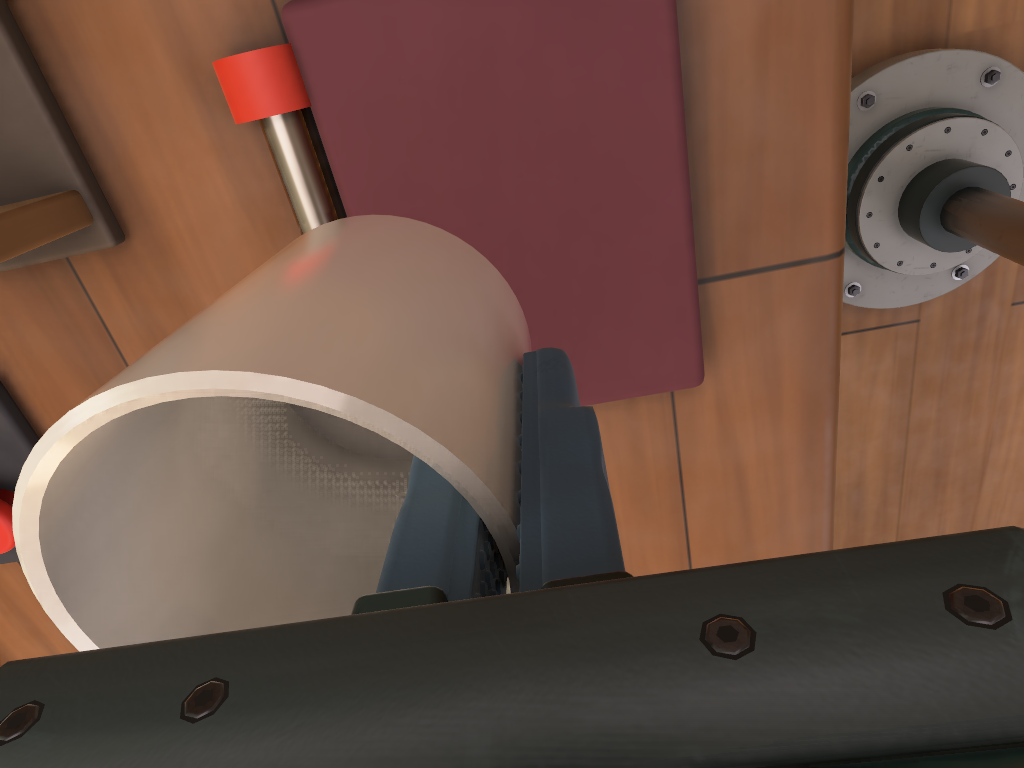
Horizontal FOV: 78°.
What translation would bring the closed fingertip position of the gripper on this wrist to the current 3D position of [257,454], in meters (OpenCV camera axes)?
(-0.071, 0.018, 0.019)

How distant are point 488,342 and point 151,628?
0.088 m

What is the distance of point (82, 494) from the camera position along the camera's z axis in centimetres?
11.1

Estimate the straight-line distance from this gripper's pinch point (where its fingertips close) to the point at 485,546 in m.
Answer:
0.060

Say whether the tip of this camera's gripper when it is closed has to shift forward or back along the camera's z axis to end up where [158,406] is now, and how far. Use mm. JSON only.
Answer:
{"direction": "back", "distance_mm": 24}

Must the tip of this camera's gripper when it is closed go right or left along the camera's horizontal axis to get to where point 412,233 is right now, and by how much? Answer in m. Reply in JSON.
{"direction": "left", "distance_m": 0.026}

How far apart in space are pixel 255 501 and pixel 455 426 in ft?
0.302

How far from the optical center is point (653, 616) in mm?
59

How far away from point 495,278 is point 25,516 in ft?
0.355

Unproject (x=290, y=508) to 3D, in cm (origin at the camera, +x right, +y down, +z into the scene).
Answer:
(-6.0, 3.4, 17.0)

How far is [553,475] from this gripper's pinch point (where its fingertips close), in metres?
0.052

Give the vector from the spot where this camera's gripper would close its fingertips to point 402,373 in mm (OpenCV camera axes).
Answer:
(-18, -3, -56)

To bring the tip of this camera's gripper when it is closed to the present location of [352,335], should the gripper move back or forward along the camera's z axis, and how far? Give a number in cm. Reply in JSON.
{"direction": "back", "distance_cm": 5.2}

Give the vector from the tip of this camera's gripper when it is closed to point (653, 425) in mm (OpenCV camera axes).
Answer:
(76, 21, 192)

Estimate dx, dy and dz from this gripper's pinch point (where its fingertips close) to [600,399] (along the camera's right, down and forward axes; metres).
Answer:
(0.043, 0.006, 0.164)

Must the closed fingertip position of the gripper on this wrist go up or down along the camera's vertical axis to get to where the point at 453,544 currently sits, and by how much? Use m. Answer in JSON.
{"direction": "down", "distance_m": 0.022}

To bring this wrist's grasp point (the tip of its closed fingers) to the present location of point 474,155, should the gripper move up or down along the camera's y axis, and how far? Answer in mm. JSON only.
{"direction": "up", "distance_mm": 97}

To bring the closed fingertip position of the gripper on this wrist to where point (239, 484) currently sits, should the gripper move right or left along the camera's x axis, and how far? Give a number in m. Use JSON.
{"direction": "left", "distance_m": 0.071}

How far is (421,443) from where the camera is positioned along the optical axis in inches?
3.48

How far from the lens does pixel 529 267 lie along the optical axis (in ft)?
0.934
